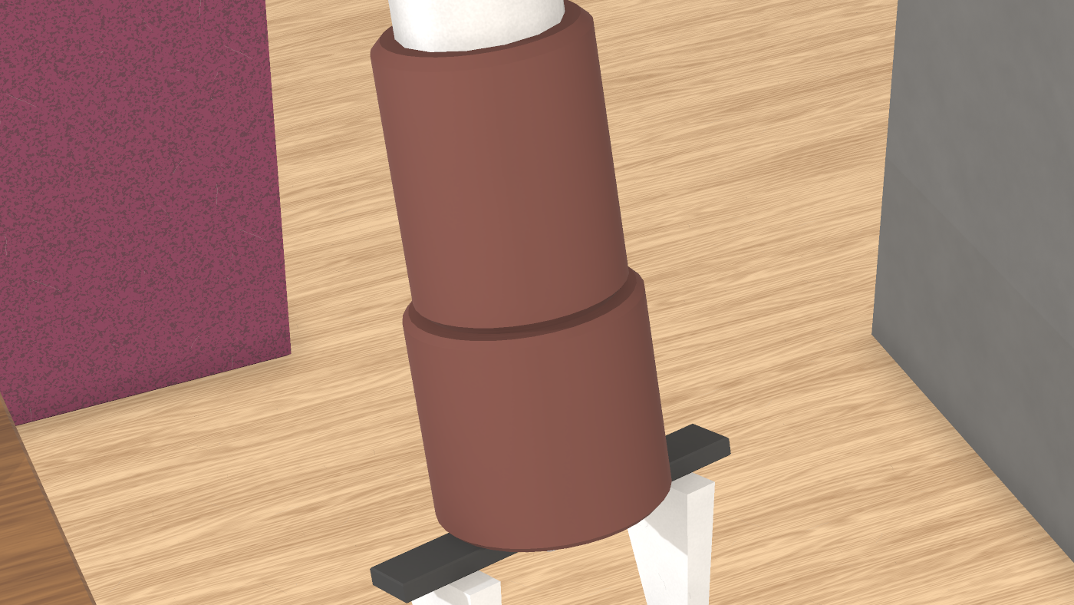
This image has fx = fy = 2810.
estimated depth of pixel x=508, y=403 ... 75.0 centimetres.
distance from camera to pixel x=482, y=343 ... 74.7 centimetres.
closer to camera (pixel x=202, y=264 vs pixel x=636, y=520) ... Pixel x=636, y=520.
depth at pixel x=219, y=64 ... 242.8 centimetres.
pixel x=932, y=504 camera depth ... 245.8 centimetres.
